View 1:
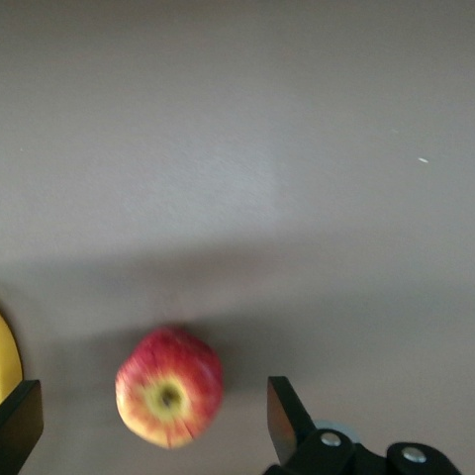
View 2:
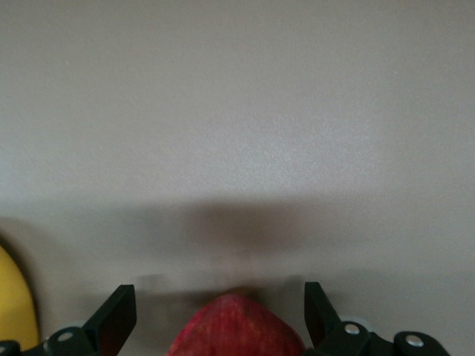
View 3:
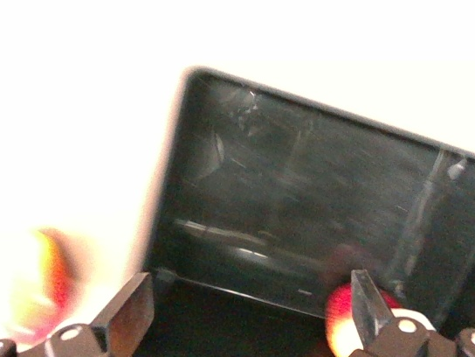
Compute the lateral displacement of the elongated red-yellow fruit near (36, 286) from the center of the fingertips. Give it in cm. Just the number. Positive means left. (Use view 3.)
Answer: 22.2
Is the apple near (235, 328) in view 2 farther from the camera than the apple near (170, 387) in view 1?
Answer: No
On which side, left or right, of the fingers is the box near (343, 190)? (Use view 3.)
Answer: right
